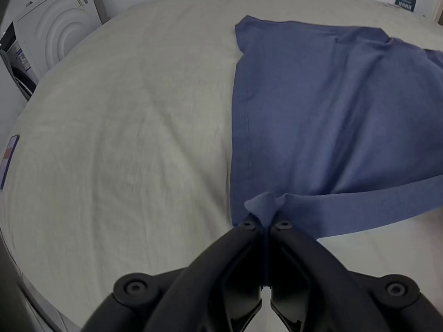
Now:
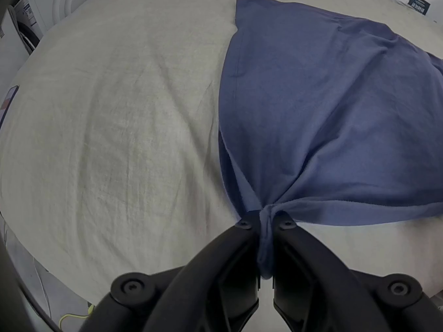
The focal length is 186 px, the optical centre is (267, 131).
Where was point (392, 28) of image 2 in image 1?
[386, 31]
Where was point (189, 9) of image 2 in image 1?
[182, 45]
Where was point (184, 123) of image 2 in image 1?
[196, 175]
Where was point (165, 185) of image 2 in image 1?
[186, 244]
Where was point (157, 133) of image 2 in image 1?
[170, 189]
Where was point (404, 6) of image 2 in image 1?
[392, 6]
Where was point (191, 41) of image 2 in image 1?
[190, 82]
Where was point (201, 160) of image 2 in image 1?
[221, 214]
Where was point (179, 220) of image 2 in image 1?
hidden
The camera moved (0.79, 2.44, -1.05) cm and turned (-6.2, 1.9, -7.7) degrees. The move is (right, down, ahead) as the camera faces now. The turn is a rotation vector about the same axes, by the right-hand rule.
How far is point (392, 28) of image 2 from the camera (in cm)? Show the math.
Same point in image 1: (386, 31)
Lens distortion: too large to triangulate
Estimated depth ≈ 42.9 cm
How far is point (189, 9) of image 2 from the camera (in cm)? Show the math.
Same point in image 1: (182, 45)
Lens distortion: too large to triangulate
Estimated depth ≈ 31.4 cm
